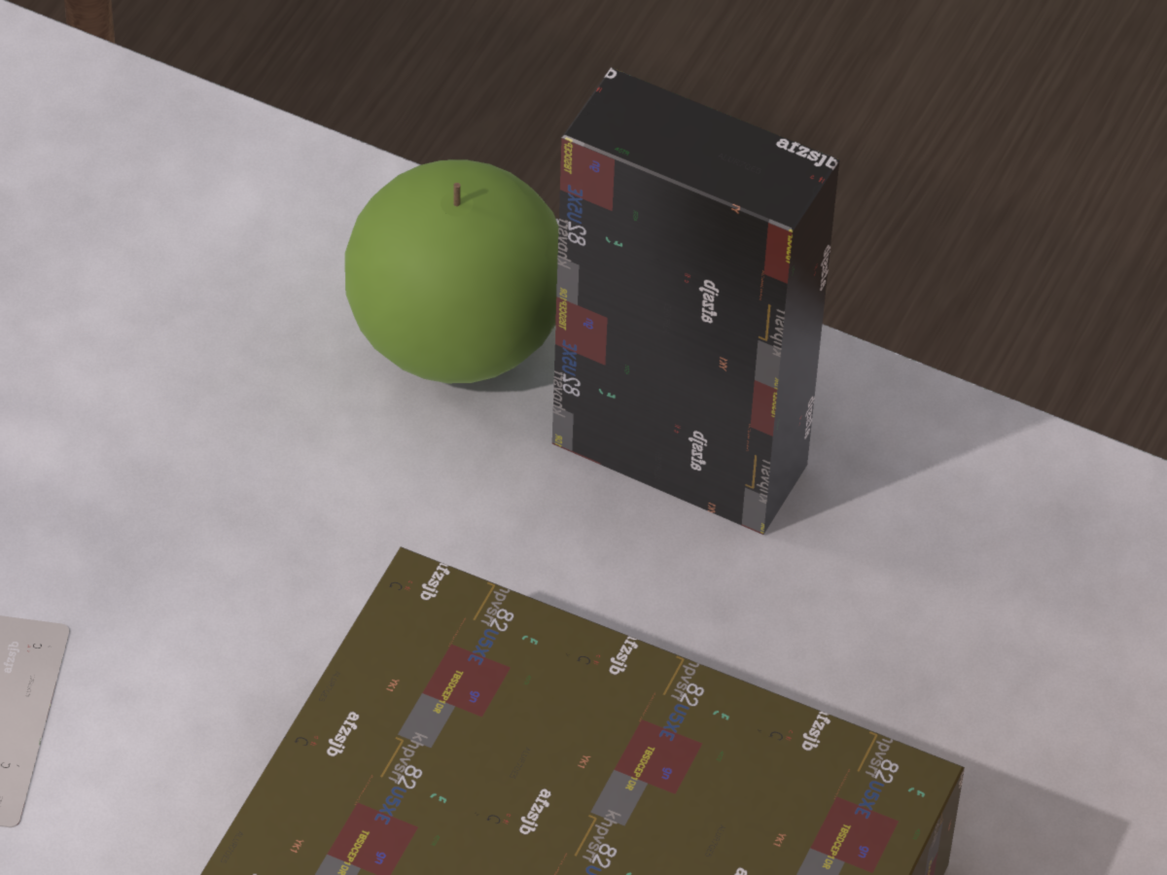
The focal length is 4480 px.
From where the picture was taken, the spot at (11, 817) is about 1.54 m away.
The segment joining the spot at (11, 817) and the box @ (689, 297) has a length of 0.29 m.
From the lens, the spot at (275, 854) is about 1.46 m away.
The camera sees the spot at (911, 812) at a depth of 1.47 m.
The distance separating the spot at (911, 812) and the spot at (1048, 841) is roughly 0.09 m.
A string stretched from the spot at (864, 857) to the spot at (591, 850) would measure 0.09 m.
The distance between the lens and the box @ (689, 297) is 1.54 m.
